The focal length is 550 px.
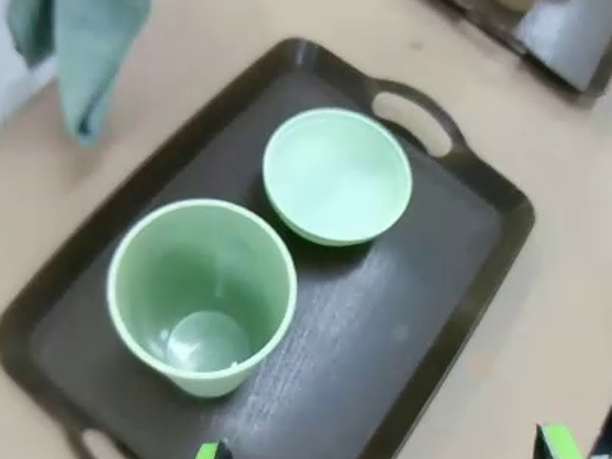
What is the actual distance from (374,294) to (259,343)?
109mm

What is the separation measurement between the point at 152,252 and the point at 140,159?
19.7cm

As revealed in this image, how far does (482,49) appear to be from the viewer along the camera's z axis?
1.910 feet

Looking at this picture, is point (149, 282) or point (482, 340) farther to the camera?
point (482, 340)

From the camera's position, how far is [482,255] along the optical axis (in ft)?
1.53

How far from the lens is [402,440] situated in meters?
0.36

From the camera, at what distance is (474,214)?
1.583 ft

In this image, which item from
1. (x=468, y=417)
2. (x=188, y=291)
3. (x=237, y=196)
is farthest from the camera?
(x=237, y=196)

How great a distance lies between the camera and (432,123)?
1.709ft

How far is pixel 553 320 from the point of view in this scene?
0.46m

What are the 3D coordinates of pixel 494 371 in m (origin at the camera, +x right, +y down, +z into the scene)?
(0.156, 0.117, 0.428)

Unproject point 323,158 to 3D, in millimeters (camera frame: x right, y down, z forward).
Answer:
(14, -59, 457)

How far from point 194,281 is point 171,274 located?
0.03m

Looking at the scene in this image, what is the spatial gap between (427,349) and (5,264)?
346 mm

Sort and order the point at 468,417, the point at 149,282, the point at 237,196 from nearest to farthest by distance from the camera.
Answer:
the point at 149,282
the point at 468,417
the point at 237,196

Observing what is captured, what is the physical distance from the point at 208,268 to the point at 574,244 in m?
0.36

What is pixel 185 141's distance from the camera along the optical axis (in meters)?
0.45

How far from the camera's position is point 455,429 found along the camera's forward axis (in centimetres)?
40.3

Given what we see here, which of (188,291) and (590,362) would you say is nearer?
(188,291)

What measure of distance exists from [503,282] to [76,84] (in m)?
0.36

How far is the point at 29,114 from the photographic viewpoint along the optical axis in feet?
1.50

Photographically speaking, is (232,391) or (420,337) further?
(420,337)

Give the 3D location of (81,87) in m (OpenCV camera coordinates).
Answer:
(-0.158, -0.101, 0.358)
